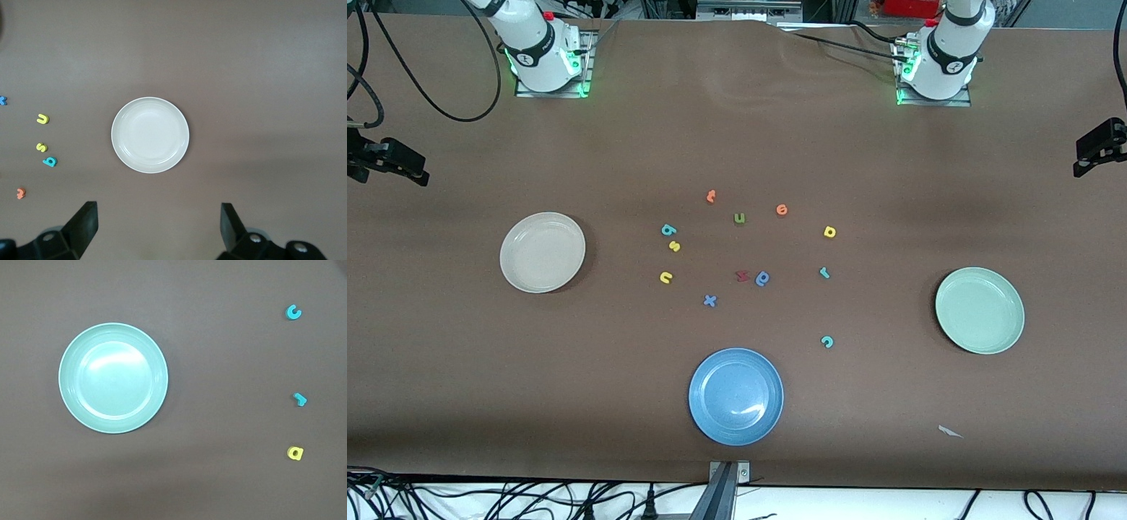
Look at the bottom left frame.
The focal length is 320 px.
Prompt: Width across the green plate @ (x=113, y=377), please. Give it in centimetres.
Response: 19.7

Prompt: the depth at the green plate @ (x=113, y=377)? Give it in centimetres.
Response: 58.5

